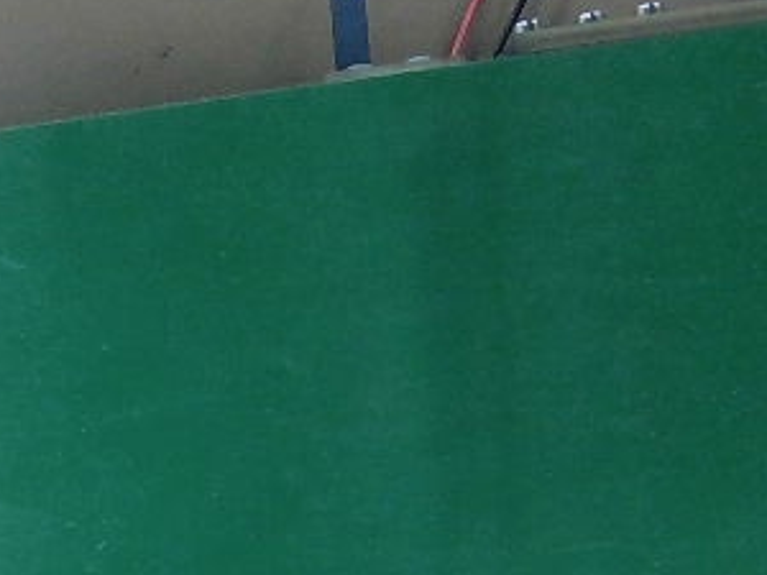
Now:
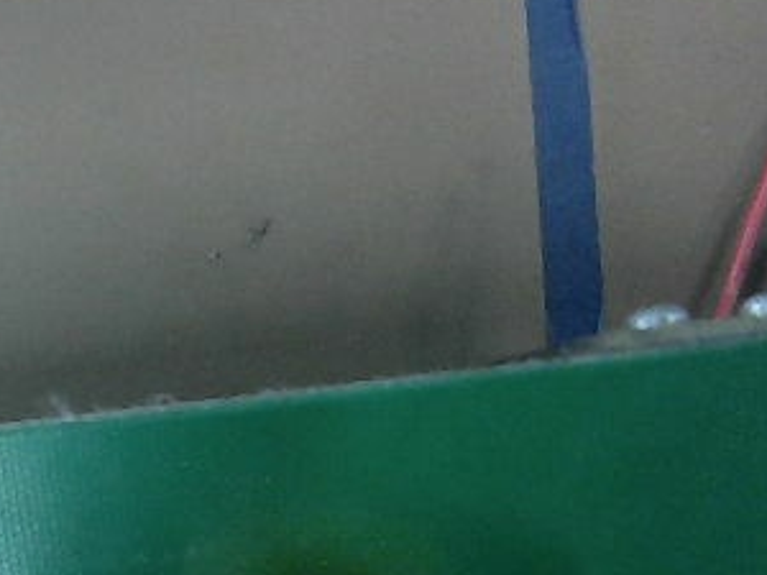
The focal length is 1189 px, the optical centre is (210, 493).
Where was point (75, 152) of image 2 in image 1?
[49, 3]
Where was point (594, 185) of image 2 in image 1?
[366, 20]
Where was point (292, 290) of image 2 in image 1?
[184, 88]
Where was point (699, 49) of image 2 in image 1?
out of view
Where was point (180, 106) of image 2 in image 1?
out of view
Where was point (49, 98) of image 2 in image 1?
out of view
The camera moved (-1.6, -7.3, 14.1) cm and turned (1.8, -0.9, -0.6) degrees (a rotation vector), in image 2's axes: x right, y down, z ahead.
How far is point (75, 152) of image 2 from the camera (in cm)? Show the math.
Match in image 1: (49, 3)
Lens distortion: small
Corrected for the turn = (49, 3) rotated by (-1.8, 0.9, 0.6) degrees = (75, 46)
Shift in y = 46 − 152 = -106 px
Pixels from centre = 46 − 493 = -447 px
Depth = (focal length × move down − pixels from centre × move ahead) / shift = (1189 × (-7.3) − (-447) × 14.1) / (-106) = (-8679.7 − (-6302.7)) / (-106) = -2377 / (-106) = 22.4 cm
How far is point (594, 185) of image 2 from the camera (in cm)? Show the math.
Match in image 1: (366, 20)
Lens distortion: small
Corrected for the turn = (366, 20) rotated by (-1.8, 0.9, 0.6) degrees = (388, 63)
Shift in x = 388 − 594 = -206 px
Pixels from centre = 388 − 210 = 178 px
Depth = (focal length × move right − pixels from centre × move ahead) / shift = (1189 × (-1.6) − 178 × 14.1) / (-206) = (-1902.4 − 2509.8) / (-206) = -4412.2 / (-206) = 21.4 cm
